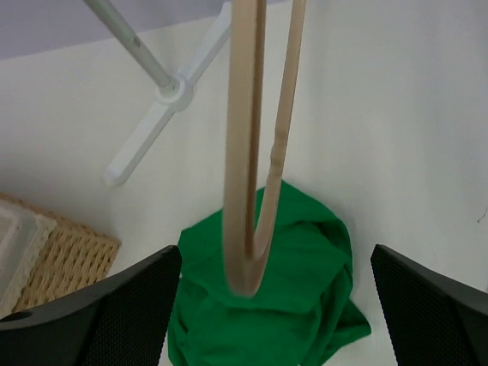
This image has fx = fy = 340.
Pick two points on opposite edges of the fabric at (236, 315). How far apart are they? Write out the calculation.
Actual size ≈ 26.9 cm
Endpoints: (168, 346), (351, 265)
Size in pixels = √((351 - 168)² + (346 - 265)²) = 200 px
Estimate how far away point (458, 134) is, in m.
0.46
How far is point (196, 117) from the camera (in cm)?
55.2
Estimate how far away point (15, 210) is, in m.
0.37
